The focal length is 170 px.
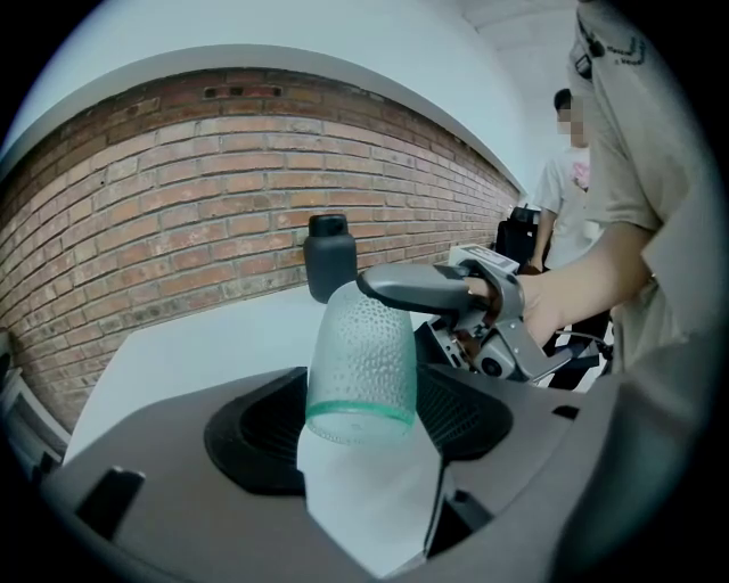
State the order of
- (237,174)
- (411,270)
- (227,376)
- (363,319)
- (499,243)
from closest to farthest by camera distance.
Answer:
(363,319) < (411,270) < (227,376) < (237,174) < (499,243)

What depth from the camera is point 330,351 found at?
0.282ft

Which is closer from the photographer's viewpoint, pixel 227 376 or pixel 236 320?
pixel 227 376

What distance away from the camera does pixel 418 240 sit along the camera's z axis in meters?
0.794

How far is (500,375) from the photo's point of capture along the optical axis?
0.097 m

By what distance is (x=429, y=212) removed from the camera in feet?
2.572

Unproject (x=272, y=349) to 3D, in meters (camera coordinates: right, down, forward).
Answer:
(-0.166, 0.115, 0.288)

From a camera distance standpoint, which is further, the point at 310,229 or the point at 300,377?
the point at 310,229

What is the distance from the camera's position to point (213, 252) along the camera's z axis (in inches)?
14.81

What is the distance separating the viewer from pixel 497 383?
0.172 ft

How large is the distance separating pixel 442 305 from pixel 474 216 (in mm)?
1315

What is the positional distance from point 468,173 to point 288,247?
3.832ft

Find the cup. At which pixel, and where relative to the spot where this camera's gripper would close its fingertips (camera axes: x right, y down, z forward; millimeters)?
[362, 354], offset (-8, -20, -29)

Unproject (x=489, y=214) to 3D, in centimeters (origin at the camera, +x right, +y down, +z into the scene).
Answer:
(109.3, -62.5, 121.6)

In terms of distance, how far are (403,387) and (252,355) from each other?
0.994 feet

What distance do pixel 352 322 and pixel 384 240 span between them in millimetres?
631

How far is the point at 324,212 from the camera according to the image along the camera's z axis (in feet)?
1.695

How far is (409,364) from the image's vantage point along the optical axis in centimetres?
8.6
